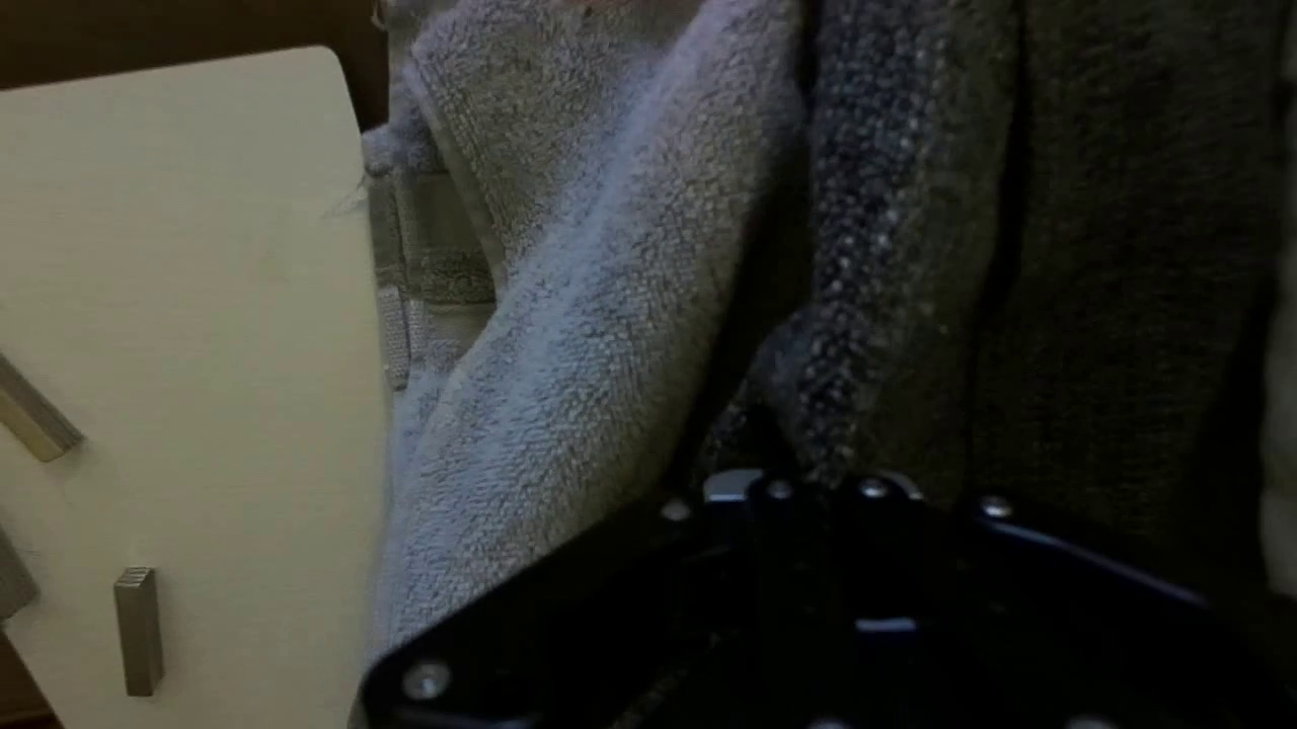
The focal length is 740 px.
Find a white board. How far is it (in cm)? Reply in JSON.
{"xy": [234, 253], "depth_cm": 26.5}
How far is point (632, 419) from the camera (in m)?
0.178
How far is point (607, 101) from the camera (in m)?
0.221
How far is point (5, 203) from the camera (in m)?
0.255
